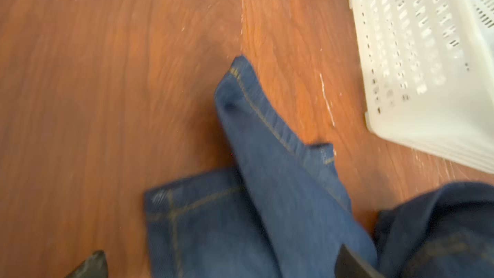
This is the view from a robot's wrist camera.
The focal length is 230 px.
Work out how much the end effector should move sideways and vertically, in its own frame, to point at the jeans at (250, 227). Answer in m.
right: 0.019 m; down: 0.034 m
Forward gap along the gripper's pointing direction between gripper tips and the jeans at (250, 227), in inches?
1.8 in
